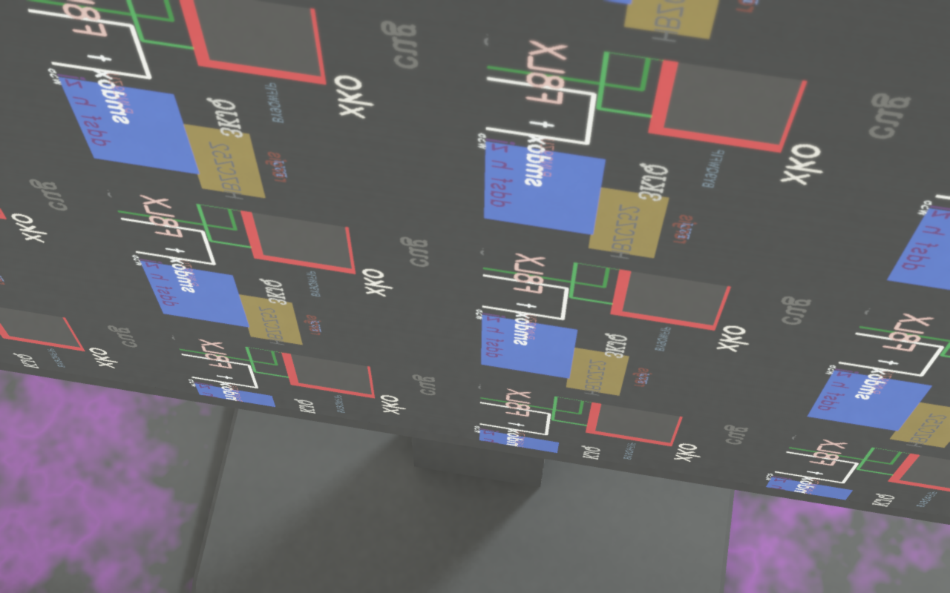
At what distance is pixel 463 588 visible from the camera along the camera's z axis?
66.3 cm

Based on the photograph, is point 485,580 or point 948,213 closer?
point 948,213

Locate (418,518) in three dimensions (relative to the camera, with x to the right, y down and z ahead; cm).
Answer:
(-2.4, 9.4, 67.5)

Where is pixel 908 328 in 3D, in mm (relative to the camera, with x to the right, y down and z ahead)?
(123, 9, 451)

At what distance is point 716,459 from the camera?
58.1cm

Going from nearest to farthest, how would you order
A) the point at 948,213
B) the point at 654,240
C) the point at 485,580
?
the point at 948,213 → the point at 654,240 → the point at 485,580

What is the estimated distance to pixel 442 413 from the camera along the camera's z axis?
0.585 metres

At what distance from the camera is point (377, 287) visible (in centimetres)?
48.9

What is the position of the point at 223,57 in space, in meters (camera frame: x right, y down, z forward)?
(-0.060, -0.057, 0.379)

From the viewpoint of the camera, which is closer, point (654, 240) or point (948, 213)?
point (948, 213)

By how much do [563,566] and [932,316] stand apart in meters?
0.266

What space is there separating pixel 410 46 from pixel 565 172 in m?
0.062

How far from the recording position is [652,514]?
677 mm

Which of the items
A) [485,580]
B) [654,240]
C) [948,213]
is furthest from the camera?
[485,580]

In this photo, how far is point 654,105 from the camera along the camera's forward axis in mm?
366

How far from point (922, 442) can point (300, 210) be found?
22.7cm

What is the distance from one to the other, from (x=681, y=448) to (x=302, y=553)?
183 millimetres

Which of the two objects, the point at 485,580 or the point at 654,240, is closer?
the point at 654,240

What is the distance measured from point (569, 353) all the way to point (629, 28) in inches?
7.40

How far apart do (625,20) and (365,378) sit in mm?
255

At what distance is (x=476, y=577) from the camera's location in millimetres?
665

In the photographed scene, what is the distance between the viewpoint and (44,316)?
562mm

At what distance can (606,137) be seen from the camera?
383 mm
